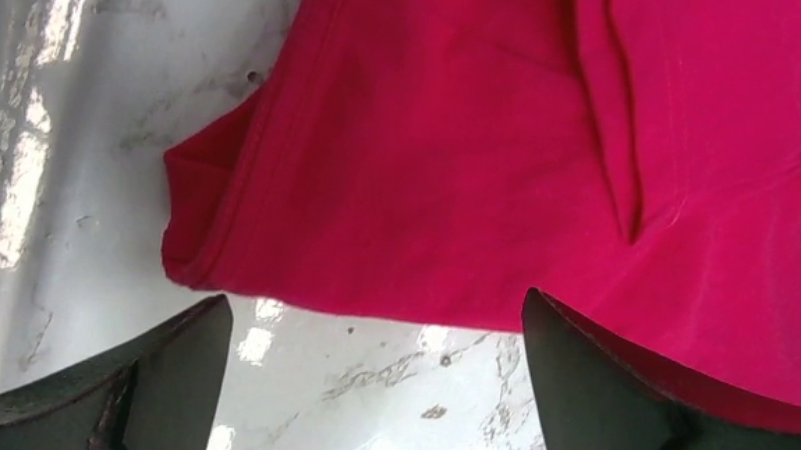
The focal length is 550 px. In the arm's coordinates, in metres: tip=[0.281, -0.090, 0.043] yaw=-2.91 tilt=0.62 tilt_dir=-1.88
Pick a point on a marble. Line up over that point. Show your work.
Marble: at (95, 29)
Going straight down, the gripper lands at: (349, 276)
Error right in the picture ≈ -0.060 m
Error up in the picture ≈ 0.073 m
Picture right, in the arm's axes = (cos(yaw), sin(yaw)) = (cos(-2.91), sin(-2.91)) = (-0.973, -0.230)
Picture up, in the arm's axes = (-sin(yaw), cos(yaw)) = (0.230, -0.973)
Move = error right × picture right + error up × picture up = -0.060 × (-0.973, -0.230) + 0.073 × (0.230, -0.973) = (0.075, -0.057) m
Target = tip + move = (0.281, -0.090) + (0.075, -0.057) = (0.356, -0.147) m
Distance to move = √(0.075² + (-0.057)²) = 0.094 m
Lined up already (within 0.02 m)? 0.094 ≥ 0.02, so no
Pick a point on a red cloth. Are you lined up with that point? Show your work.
Red cloth: at (559, 99)
Going straight down, the gripper lands at: (349, 276)
Error right in the picture ≈ 0.075 m
Error up in the picture ≈ 0.050 m
Picture right, in the arm's axes = (cos(yaw), sin(yaw)) = (cos(-2.91), sin(-2.91)) = (-0.973, -0.230)
Picture up, in the arm's axes = (-sin(yaw), cos(yaw)) = (0.230, -0.973)
Move = error right × picture right + error up × picture up = 0.075 × (-0.973, -0.230) + 0.050 × (0.230, -0.973) = (-0.061, -0.066) m
Target = tip + move = (0.281, -0.090) + (-0.061, -0.066) = (0.220, -0.156) m
Distance to move = √((-0.061)² + (-0.066)²) = 0.090 m
Lined up (within 0.02 m)? 0.090 ≥ 0.02, so no
